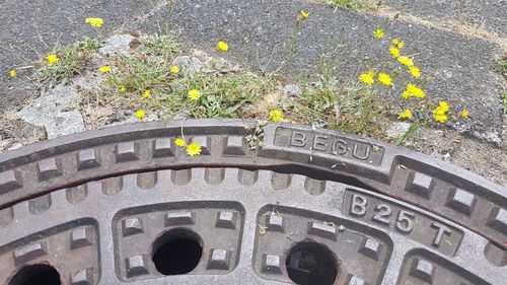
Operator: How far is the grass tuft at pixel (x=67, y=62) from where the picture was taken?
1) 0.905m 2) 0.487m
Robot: 1
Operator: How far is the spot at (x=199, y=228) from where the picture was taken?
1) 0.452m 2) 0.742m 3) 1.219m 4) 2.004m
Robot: 2
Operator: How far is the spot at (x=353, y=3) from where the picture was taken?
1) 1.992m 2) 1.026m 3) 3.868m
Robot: 2
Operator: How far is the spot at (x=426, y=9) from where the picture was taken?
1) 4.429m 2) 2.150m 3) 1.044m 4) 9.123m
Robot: 3
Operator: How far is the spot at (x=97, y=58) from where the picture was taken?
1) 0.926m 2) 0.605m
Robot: 1
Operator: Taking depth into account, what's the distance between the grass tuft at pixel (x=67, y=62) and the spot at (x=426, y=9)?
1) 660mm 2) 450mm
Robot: 2
